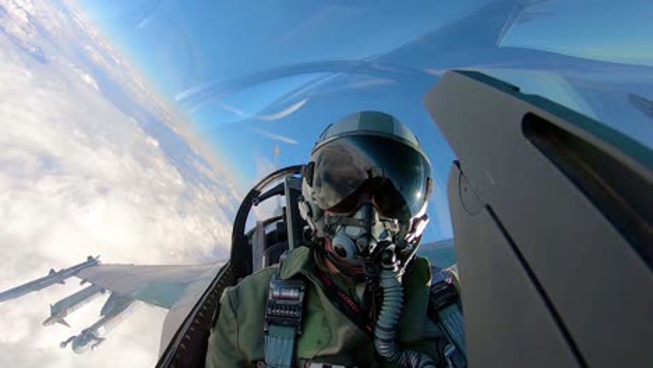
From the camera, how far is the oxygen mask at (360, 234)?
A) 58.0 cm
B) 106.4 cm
B
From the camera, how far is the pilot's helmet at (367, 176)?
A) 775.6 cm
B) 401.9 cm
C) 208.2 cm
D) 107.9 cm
D
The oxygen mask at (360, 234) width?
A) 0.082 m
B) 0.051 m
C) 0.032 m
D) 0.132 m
D
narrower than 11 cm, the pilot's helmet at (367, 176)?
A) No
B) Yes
A
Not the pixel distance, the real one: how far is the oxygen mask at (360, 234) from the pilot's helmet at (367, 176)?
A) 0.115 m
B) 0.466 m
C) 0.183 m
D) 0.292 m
A
